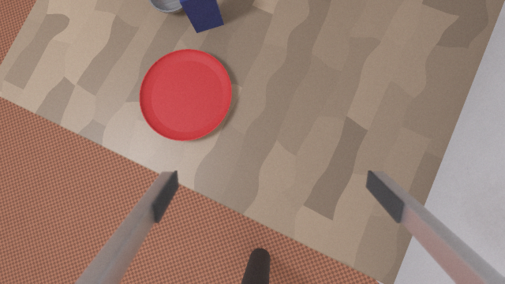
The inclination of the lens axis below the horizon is 81°.
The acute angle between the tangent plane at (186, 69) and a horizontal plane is 0°.
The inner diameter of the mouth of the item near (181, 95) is 16.1 cm.
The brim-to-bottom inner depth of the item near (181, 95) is 1.1 cm.
